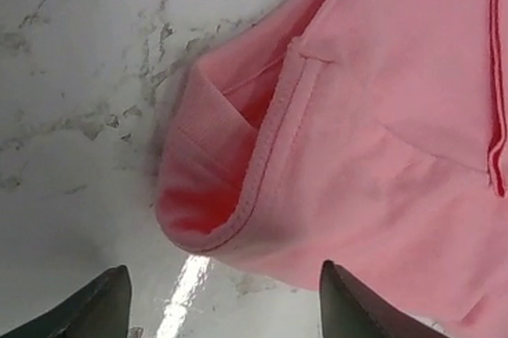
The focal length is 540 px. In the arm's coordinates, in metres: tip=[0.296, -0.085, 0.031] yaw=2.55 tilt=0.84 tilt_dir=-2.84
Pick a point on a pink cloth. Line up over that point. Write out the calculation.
Pink cloth: pixel (436, 124)
Spot straight below the gripper: (181, 258)
Error right in the picture ≈ 0.110 m
Error up in the picture ≈ 0.035 m
Picture right, in the arm's axes = (cos(yaw), sin(yaw)) = (cos(2.55), sin(2.55)) = (-0.830, 0.558)
Picture up, in the arm's axes = (-sin(yaw), cos(yaw)) = (-0.558, -0.830)
Move = error right × picture right + error up × picture up = 0.110 × (-0.830, 0.558) + 0.035 × (-0.558, -0.830) = (-0.111, 0.032) m
New position = tip + move = (0.296, -0.085) + (-0.111, 0.032) = (0.185, -0.053) m
Length of the move = √((-0.111)² + 0.032²) = 0.116 m
Already lined up (within 0.02 m)? 0.116 ≥ 0.02, so no
